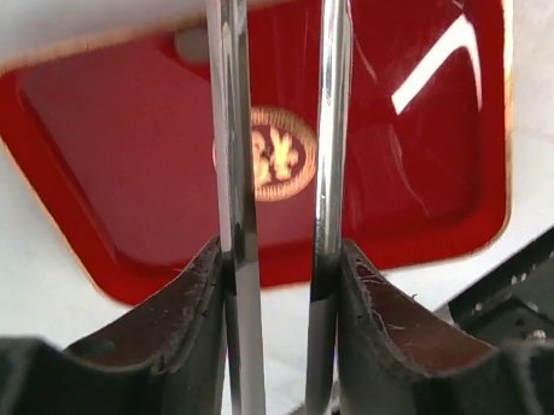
How far does the spot at (187, 384) lie from the point of view of this shot? No need to be exact. About 66 mm
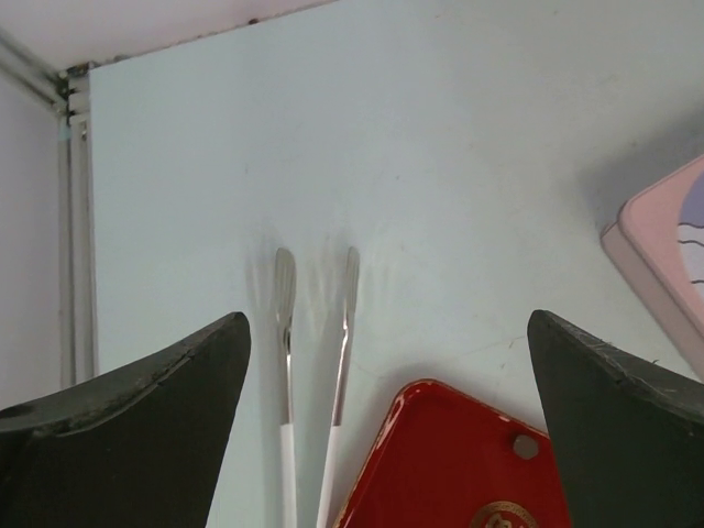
How far does the spot at (391, 252) lie from the point of view of this shot? No need to be exact. About 427 mm
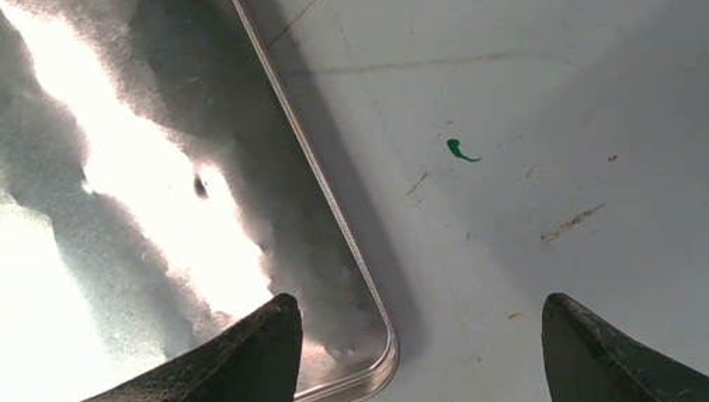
How far does the spot at (2, 242) lie from the point of view of this shot? No need to be exact. About 242 mm
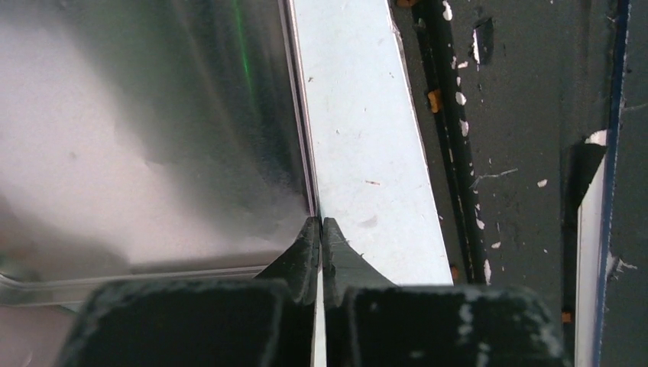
How far does the spot at (496, 149) lie from the point of view of this shot? No need to be exact. About 144 mm
